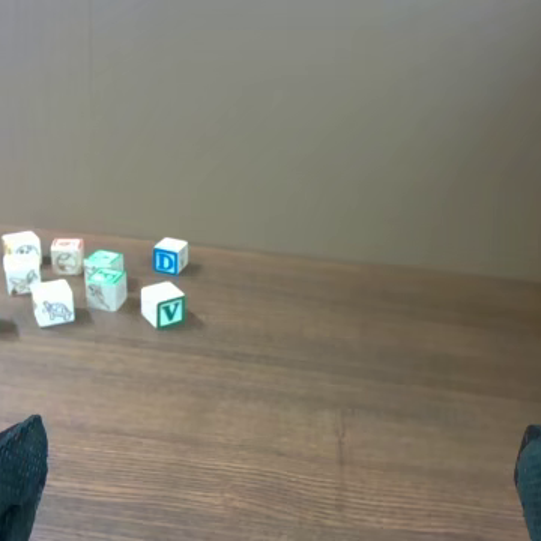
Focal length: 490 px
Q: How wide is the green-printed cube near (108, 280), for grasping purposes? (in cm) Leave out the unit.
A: 3.5
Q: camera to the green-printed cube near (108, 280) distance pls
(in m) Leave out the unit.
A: 0.453
